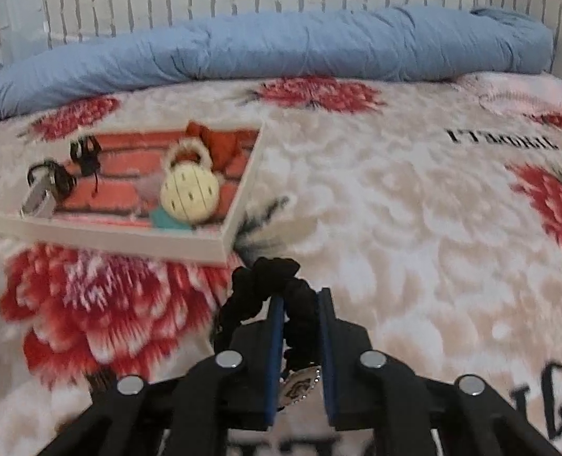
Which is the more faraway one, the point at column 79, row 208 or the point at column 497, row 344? The point at column 79, row 208, I'd say.
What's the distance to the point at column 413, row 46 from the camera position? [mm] Maybe 663 mm.
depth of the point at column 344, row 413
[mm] Around 62 mm.
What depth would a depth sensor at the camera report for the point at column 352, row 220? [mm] Close to 307 mm.
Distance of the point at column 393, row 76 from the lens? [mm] Its depth is about 711 mm.
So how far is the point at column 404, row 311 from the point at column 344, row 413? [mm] About 179 mm apart.
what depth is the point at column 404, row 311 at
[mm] 223 mm from the camera.
